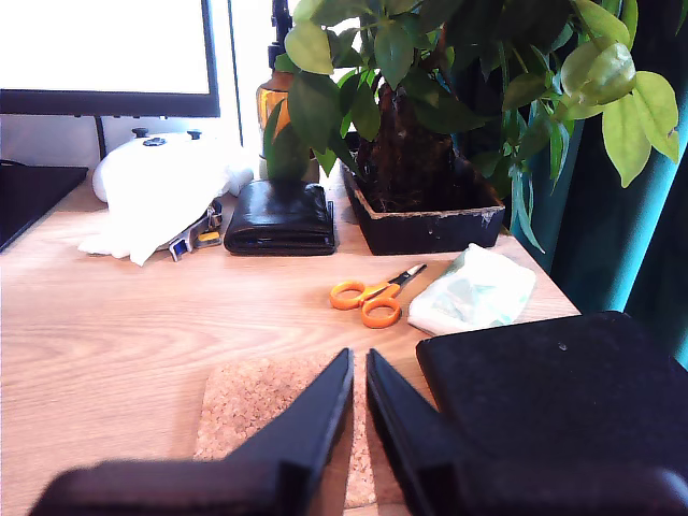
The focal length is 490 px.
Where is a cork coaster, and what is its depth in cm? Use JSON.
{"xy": [249, 392], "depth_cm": 27.7}
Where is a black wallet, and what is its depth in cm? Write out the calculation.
Pixel: (283, 217)
Edges: (232, 218), (332, 218)
Span in the image = 332 - 232 = 100 px
True span ≈ 8.7 cm
Depth = focal length · true span / span in the image = 490 · 8.7 / 100 = 42.6 cm
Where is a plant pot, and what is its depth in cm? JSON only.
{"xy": [412, 231], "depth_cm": 40.8}
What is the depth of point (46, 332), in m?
0.327
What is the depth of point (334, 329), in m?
0.334
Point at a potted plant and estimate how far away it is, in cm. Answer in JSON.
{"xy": [553, 94], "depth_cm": 35.9}
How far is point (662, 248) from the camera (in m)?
0.620
